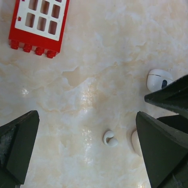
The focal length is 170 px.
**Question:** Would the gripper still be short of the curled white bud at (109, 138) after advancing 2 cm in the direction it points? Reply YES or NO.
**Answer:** YES

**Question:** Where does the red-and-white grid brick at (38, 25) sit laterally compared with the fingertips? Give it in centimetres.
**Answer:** left 6 cm

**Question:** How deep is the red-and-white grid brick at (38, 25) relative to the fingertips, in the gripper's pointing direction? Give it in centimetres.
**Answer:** roughly 12 cm

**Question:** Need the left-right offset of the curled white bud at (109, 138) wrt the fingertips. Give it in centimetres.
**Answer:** right 4 cm

